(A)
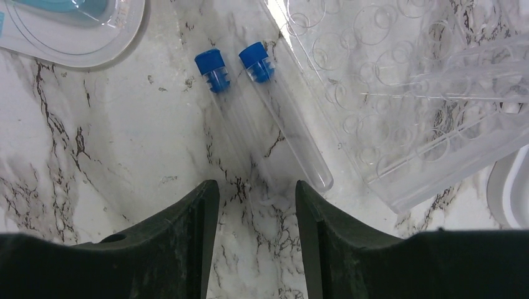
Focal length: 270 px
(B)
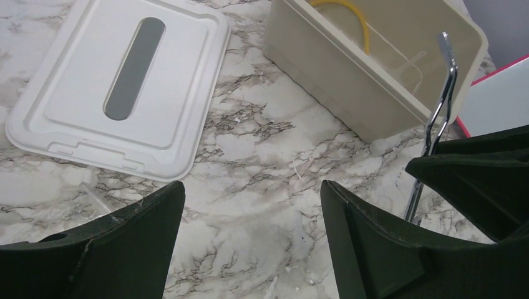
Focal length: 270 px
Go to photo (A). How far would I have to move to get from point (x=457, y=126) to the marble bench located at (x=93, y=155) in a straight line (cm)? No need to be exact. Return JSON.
{"result_cm": 20}
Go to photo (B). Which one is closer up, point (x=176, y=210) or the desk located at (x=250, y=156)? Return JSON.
{"result": "point (x=176, y=210)"}
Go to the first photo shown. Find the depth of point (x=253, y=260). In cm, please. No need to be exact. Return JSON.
{"result_cm": 16}
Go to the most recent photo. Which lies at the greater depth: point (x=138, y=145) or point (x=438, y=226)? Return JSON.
{"result": "point (x=438, y=226)"}
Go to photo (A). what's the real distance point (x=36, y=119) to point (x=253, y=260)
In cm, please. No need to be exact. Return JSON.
{"result_cm": 14}
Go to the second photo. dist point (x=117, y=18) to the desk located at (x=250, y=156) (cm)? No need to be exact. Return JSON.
{"result_cm": 27}
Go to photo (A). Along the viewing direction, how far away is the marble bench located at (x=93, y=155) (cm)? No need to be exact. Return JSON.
{"result_cm": 15}
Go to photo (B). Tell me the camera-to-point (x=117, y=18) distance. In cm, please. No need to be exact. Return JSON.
{"result_cm": 38}
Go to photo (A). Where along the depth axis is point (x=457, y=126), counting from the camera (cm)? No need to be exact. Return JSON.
{"result_cm": 15}
